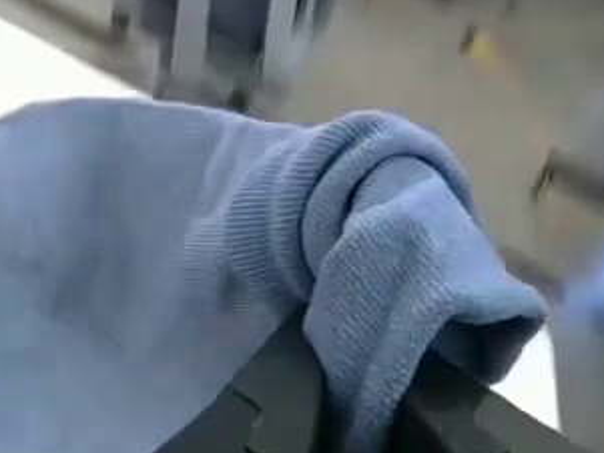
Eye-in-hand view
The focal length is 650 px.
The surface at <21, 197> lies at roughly 14.4 cm from the camera.
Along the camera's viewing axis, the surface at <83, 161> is 14.1 cm out.
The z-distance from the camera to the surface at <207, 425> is 6.4 cm.
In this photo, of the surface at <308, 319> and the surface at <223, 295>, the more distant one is the surface at <223, 295>.
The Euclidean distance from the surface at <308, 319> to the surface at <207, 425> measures 2.6 cm.
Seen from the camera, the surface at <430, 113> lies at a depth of 214.3 cm.
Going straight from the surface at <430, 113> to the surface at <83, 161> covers 208.6 cm.
